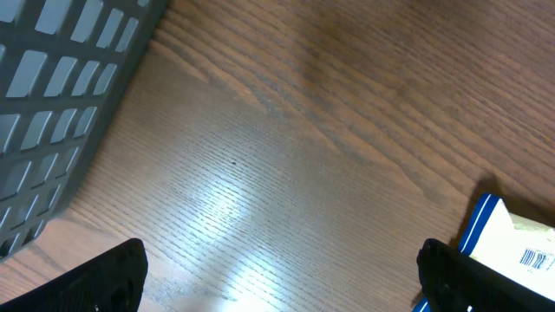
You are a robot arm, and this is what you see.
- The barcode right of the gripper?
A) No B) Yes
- B) Yes
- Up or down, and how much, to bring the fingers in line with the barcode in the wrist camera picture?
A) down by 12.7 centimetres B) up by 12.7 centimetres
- A) down by 12.7 centimetres
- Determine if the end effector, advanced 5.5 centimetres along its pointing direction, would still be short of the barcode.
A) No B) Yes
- B) Yes
